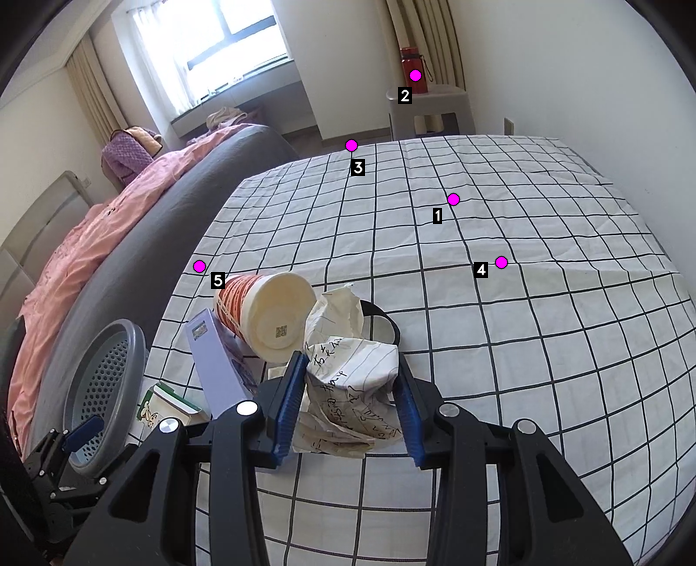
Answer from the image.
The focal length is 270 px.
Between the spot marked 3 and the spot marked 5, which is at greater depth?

spot marked 3

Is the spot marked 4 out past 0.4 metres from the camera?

nope

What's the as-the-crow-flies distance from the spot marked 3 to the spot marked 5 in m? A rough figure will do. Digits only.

1.69

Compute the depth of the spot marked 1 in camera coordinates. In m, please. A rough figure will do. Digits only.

0.30

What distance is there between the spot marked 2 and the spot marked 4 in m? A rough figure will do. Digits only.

0.85

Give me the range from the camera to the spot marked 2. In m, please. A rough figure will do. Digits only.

0.67

